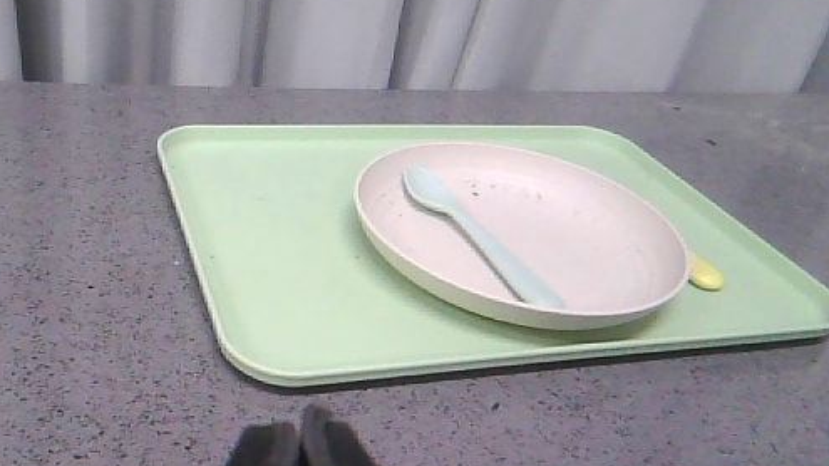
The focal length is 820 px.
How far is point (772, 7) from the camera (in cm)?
80.3
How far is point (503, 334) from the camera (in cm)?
43.8
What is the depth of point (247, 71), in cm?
71.0
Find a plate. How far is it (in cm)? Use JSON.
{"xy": [602, 247], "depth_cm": 52.3}
